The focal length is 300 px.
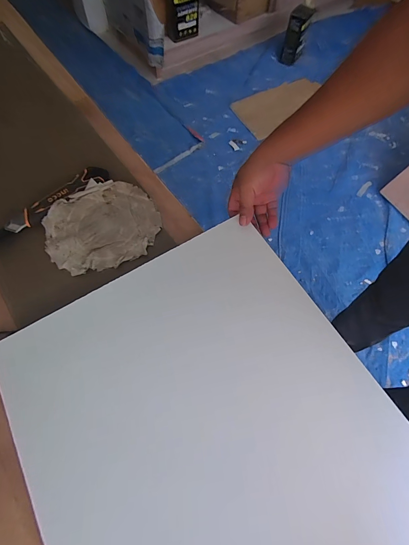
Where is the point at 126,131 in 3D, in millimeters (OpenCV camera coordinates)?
(-395, -708, 1512)

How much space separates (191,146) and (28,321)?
4.154ft

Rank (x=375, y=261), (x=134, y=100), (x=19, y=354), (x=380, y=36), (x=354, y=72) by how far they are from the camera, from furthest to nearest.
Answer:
1. (x=134, y=100)
2. (x=375, y=261)
3. (x=19, y=354)
4. (x=354, y=72)
5. (x=380, y=36)

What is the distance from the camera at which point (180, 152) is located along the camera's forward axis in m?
1.477

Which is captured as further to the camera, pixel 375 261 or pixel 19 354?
pixel 375 261

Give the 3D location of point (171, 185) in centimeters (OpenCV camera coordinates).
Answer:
(-14.9, -39.8, 137.2)

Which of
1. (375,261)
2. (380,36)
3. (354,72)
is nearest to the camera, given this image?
(380,36)

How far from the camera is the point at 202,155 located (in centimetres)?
146.3

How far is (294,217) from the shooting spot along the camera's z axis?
1.289 m

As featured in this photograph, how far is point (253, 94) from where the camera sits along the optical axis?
1.634 m

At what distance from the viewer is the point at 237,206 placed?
51.8 centimetres

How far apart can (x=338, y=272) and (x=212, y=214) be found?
0.563m

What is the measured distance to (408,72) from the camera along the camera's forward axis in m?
0.308

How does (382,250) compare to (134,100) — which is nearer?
(382,250)

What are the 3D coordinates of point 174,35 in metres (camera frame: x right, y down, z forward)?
(-0.166, -1.331, 1.689)

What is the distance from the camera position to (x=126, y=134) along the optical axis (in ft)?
4.958

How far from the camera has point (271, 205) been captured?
52.7 cm

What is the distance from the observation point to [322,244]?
125.4 cm

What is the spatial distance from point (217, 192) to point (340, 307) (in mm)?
705

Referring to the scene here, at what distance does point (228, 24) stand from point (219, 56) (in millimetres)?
157

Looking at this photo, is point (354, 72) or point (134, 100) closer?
point (354, 72)

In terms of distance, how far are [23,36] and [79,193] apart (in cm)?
59.7

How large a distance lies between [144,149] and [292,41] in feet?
3.370
